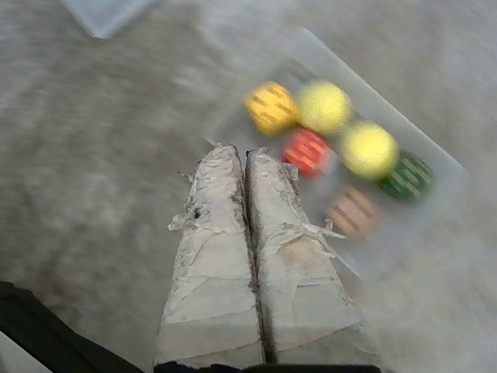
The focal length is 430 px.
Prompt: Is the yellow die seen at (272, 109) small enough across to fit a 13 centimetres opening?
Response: yes

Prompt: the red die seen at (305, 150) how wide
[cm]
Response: 5.4 centimetres

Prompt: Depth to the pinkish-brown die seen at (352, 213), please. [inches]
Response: 20.2 inches

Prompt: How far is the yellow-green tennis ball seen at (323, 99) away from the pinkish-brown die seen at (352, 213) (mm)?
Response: 143 millimetres

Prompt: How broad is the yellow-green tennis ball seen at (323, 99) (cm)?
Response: 6.6 centimetres

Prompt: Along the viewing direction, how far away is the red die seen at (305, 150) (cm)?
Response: 51.5 centimetres

